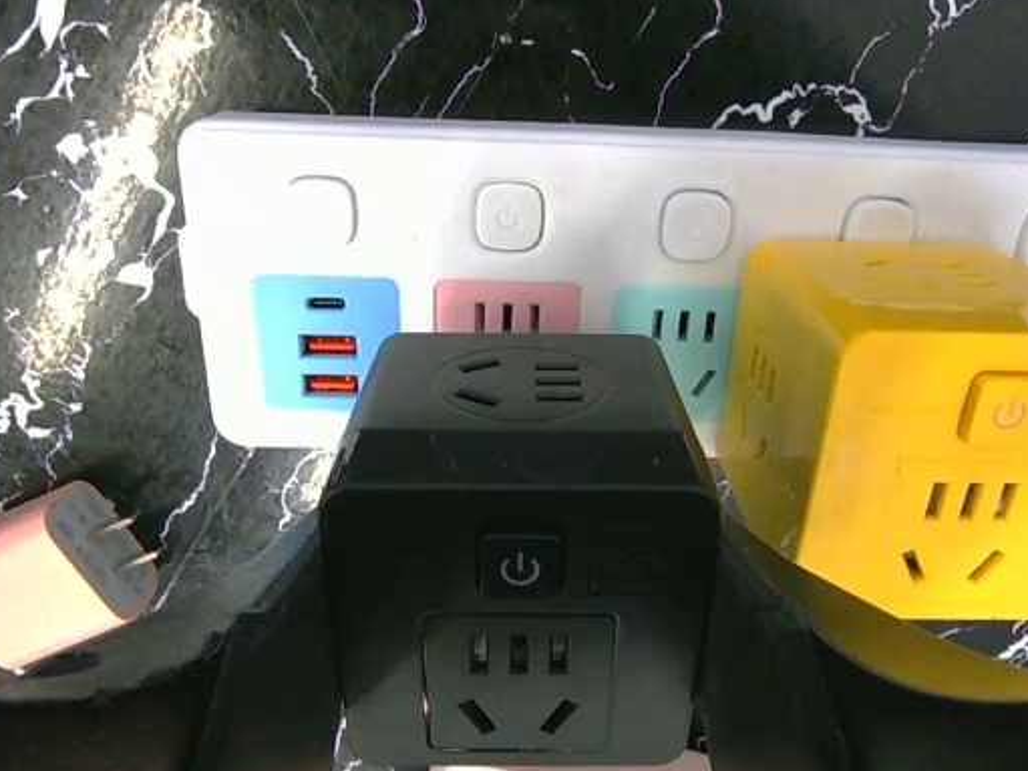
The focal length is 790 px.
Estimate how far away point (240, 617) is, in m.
0.089
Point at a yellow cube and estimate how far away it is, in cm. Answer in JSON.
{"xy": [946, 413], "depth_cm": 13.1}
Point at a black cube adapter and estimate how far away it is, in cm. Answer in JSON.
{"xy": [520, 502], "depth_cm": 11.2}
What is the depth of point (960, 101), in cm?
19.6
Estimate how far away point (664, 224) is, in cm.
17.7
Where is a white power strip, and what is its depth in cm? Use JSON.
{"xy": [646, 220], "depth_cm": 17.7}
